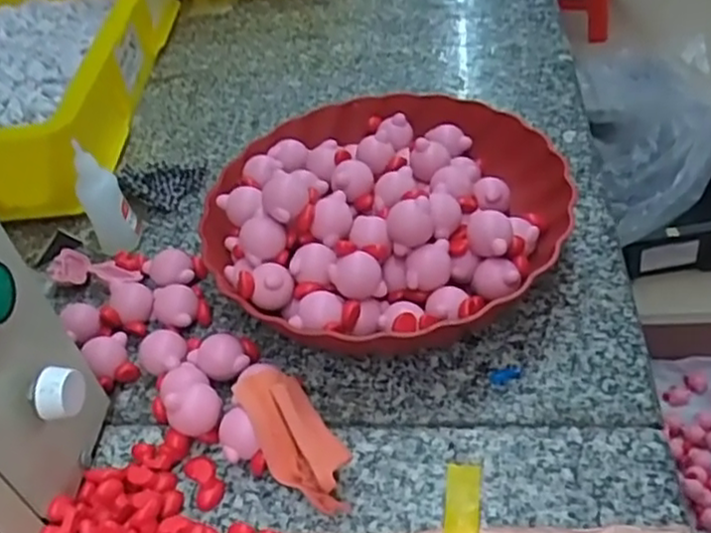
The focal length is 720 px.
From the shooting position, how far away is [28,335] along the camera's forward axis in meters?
0.369

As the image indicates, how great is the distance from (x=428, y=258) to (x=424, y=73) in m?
0.318

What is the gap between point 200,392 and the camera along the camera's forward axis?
15.64 inches

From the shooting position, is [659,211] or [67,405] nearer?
[67,405]

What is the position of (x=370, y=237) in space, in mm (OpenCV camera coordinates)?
(10, -19, 473)

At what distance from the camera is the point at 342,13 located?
860 mm

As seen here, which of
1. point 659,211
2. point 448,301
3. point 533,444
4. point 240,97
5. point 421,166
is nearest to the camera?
point 533,444

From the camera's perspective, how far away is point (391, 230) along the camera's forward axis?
1.486ft

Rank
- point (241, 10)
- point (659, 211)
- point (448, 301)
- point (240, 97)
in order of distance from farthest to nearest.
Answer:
point (659, 211), point (241, 10), point (240, 97), point (448, 301)

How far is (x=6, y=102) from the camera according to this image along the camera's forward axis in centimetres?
71.6

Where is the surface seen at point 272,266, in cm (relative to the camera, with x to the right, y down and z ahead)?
(-5.2, 0.0, 44.9)

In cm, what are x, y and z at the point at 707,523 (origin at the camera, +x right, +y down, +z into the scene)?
(52.7, 38.4, 107.2)

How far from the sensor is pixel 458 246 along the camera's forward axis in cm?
46.0

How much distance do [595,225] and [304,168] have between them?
21.6cm

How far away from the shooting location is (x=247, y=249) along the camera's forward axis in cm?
45.8

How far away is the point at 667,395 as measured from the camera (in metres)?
1.221

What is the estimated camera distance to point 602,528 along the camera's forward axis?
34.6cm

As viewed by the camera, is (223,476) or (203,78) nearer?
(223,476)

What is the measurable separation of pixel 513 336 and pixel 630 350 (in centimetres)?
6.9

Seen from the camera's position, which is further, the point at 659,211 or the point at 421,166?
the point at 659,211

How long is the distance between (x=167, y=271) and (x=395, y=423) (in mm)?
201

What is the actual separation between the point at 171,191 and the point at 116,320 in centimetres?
15.6

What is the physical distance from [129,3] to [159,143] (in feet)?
0.423
